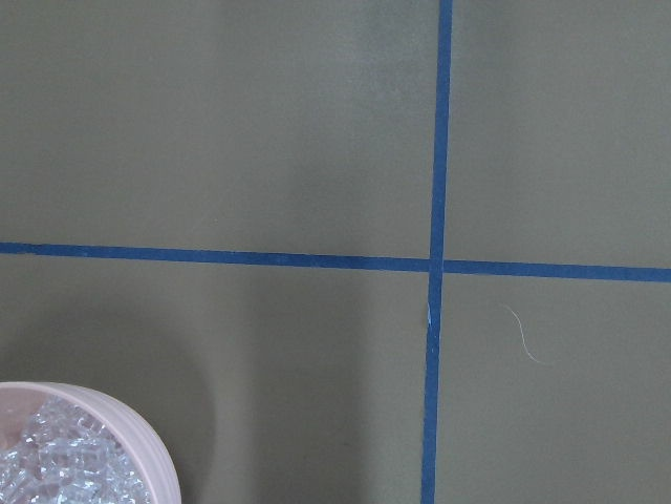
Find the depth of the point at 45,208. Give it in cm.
41.6 centimeters
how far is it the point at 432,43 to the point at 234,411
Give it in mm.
332 millimeters
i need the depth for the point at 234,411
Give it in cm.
38.5 centimeters
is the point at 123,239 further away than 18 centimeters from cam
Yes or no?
Yes
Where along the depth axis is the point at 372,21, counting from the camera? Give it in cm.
39.4 centimeters
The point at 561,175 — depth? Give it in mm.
368 millimeters
